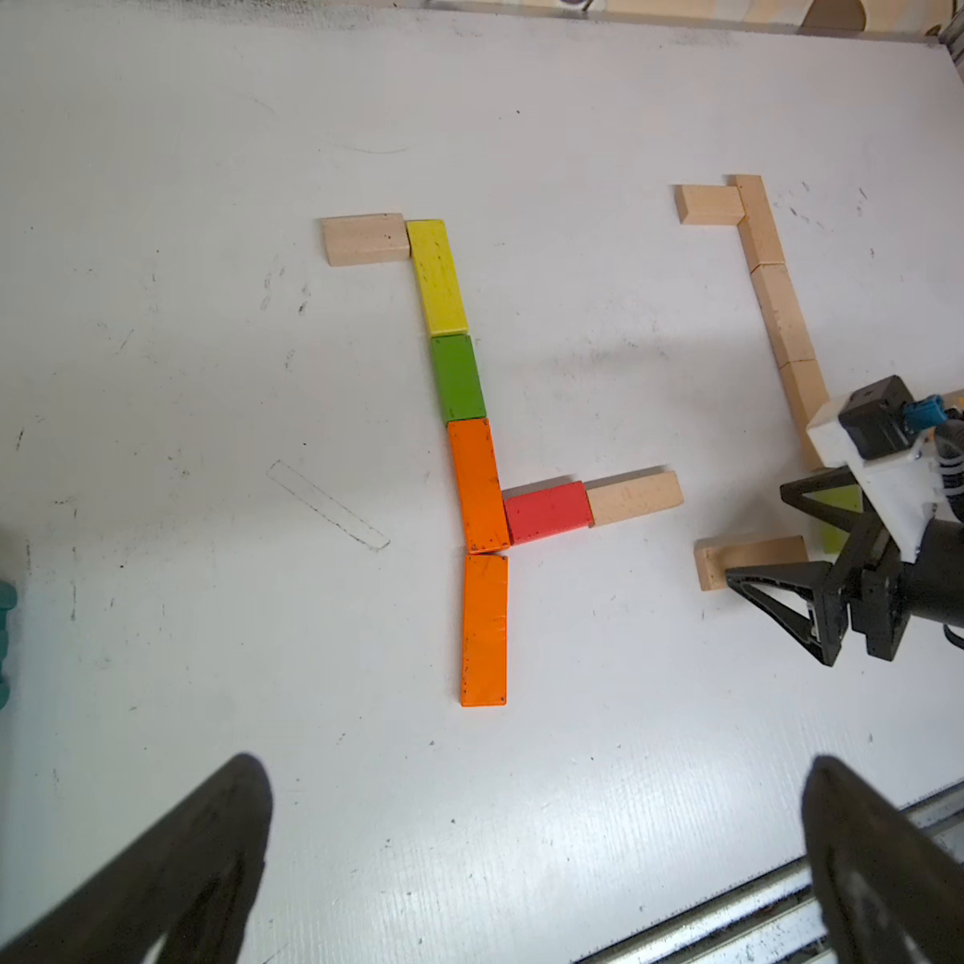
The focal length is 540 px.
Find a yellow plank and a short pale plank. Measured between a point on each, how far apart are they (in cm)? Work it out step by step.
Yellow plank: pixel (438, 275), depth ≈ 40.2 cm
Short pale plank: pixel (364, 239), depth ≈ 39.7 cm
Offset across the image ≈ 5.8 cm
Depth offset = 40.2 − 39.7 = 0.5 cm
Total distance = √(offset across the image² + depth offset²) = √(5.8² + 0.5²) = 5.8 cm
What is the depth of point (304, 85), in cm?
43.0
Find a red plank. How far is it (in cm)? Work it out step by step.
Position in the image: (547, 509)
Opposite edges: (507, 522), (589, 501)
Span in the image = √((589 − 507)² + (522 − 501)²) = 85 px
True span ≈ 6.0 cm
Distance = focal length × true span / span in the image = 540 × 6.0 / 85 = 38.1 cm
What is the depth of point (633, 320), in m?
0.446
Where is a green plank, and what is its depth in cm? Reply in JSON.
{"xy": [457, 376], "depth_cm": 38.5}
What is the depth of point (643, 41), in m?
0.531
